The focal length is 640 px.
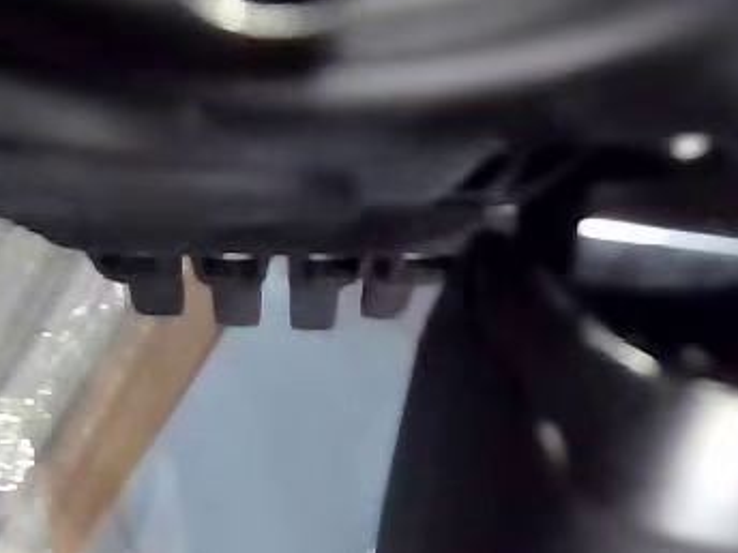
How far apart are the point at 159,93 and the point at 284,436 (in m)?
0.335

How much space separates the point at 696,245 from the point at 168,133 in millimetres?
43

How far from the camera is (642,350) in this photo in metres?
0.048

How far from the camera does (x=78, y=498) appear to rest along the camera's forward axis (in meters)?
0.561

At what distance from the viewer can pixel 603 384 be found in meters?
0.049

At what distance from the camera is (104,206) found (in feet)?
0.215

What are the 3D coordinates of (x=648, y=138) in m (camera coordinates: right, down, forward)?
(0.022, -0.011, 0.057)

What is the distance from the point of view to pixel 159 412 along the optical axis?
0.500 meters

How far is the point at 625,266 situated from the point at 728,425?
0.015 metres

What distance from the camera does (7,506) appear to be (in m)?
0.698

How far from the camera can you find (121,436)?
21.31 inches

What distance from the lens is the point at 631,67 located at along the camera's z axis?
5.1cm

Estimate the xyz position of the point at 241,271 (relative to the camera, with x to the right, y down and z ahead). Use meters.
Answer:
(-0.028, -0.001, 0.137)

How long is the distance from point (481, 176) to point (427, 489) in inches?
1.19

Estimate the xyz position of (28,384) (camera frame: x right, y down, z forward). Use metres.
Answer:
(-0.380, 0.121, 0.665)

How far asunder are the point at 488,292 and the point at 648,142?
1.7 centimetres

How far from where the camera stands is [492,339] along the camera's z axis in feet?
0.187
